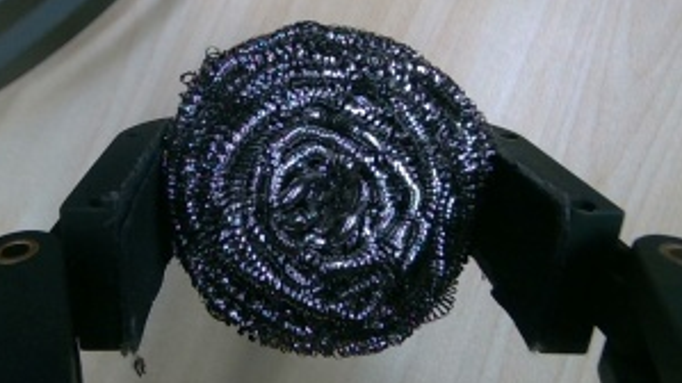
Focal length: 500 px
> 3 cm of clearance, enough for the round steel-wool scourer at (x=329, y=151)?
nope
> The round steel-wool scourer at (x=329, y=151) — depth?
8.0 cm
